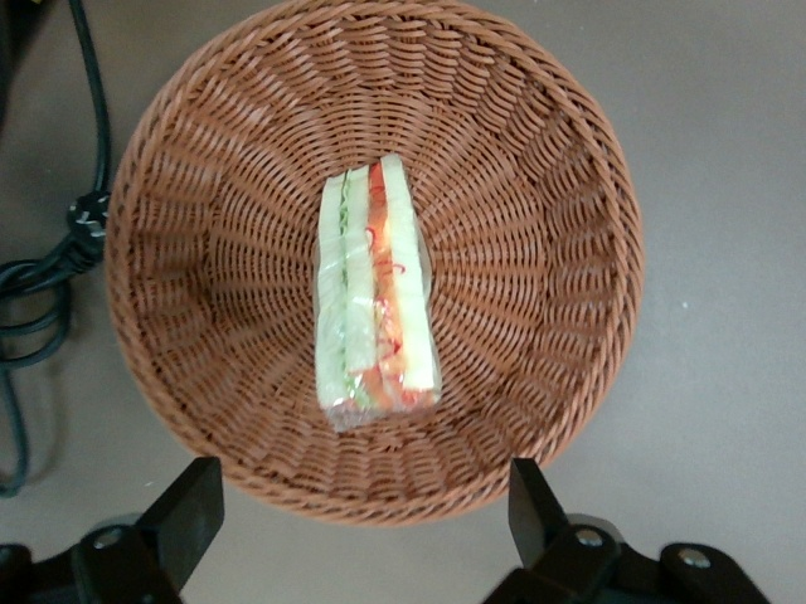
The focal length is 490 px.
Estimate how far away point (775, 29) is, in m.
0.297
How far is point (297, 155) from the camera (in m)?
0.297
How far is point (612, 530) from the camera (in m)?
0.337
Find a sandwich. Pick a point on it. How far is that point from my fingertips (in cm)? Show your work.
Where the fingertips would meet: at (370, 464), depth ≈ 16.3 cm
Sandwich: at (373, 292), depth ≈ 21.7 cm
Forward = object depth − fingertip depth = 21.7 − 16.3 = 5.4 cm
Right of the fingertips ≈ -0.3 cm
Down from the fingertips ≈ -5.9 cm
Straight-line distance = √(forward² + right² + down²) = √(5.4² + (-0.3)² + (-5.9)²) = 8.0 cm
